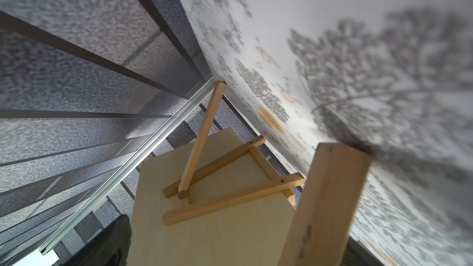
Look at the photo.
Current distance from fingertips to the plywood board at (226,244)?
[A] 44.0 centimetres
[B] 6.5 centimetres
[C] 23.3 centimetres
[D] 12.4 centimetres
[C]

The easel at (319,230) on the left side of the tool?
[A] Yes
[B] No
[B]

